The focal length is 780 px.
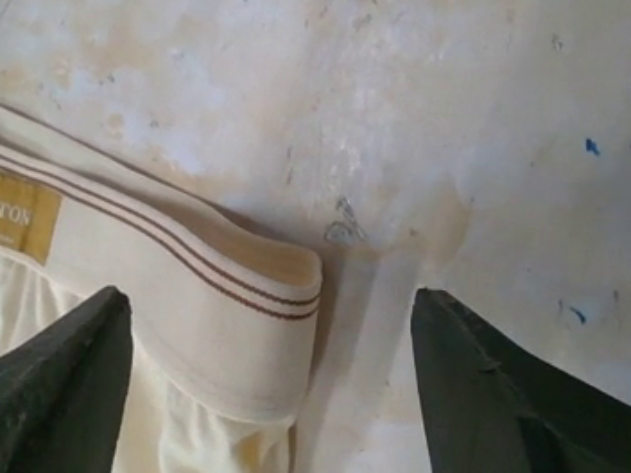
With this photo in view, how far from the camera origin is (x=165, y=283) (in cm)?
20.9

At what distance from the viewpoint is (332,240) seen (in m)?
0.19

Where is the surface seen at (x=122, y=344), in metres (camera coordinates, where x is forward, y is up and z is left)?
(0.141, -0.020, 0.035)

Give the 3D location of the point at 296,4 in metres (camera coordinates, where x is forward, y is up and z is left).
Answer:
(0.187, 0.057, 0.005)

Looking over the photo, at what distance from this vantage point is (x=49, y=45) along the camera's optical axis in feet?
0.79

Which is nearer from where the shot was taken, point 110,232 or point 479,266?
point 479,266

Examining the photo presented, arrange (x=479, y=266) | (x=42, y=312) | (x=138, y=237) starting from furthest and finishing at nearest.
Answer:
(x=42, y=312) > (x=138, y=237) > (x=479, y=266)

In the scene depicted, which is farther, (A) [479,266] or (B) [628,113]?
(A) [479,266]

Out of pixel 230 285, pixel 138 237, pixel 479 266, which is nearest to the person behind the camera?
pixel 479 266

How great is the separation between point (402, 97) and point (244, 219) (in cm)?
5.6

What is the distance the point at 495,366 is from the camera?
10.2 centimetres

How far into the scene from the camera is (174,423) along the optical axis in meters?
0.20

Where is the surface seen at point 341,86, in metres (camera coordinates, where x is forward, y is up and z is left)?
(0.184, 0.036, -0.006)

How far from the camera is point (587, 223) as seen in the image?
15.7 centimetres

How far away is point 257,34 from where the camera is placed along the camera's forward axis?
0.20 metres

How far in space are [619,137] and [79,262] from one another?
15.8 cm

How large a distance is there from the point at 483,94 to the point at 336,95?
0.04 m

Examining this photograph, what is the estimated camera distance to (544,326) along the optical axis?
0.17m

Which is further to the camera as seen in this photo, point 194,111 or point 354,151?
point 194,111

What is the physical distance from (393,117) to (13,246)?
0.14 metres

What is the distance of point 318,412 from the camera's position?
0.20 metres

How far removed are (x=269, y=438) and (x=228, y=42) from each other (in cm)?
10.2

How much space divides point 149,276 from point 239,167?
4.0cm
